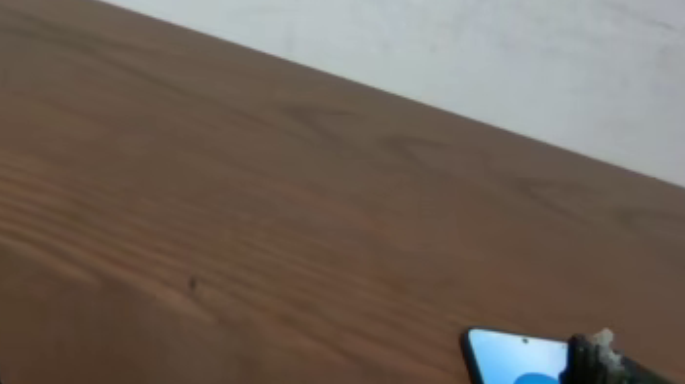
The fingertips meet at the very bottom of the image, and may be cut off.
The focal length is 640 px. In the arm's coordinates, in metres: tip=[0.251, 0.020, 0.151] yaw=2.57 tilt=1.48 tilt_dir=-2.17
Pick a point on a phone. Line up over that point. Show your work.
Phone: pixel (518, 361)
Where the gripper would land: below the image
Error right in the image ≈ 0.171 m
Error up in the image ≈ 0.169 m
Image right, in the arm's axes = (cos(yaw), sin(yaw)) = (cos(2.57), sin(2.57)) = (-0.841, 0.541)
Image up, in the arm's axes = (-sin(yaw), cos(yaw)) = (-0.541, -0.841)
Move = error right × image right + error up × image up = 0.171 × (-0.841, 0.541) + 0.169 × (-0.541, -0.841) = (-0.235, -0.050) m
New position = tip + move = (0.251, 0.020) + (-0.235, -0.050) = (0.016, -0.030) m
Length of the move = √((-0.235)² + (-0.050)²) = 0.240 m
Already lined up (within 0.02 m)? 0.240 ≥ 0.02, so no
